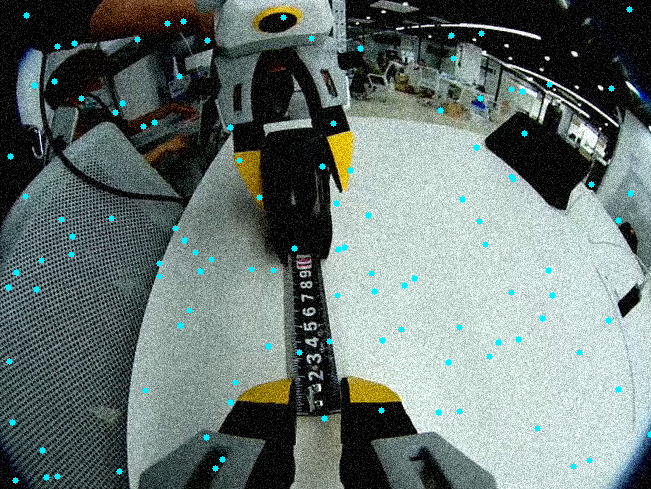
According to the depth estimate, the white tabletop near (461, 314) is 14.7 cm from the camera.
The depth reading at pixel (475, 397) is 10.5 cm.
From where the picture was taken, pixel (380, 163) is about 28.9 cm away.
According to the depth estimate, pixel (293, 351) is 12.2 cm from the camera.
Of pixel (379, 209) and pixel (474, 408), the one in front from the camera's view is pixel (474, 408).
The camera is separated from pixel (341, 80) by 14.4 cm.
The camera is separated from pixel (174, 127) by 93.7 cm.
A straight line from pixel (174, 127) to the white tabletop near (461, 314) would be 136.8 cm long.
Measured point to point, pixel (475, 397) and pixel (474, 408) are 0.8 cm apart.
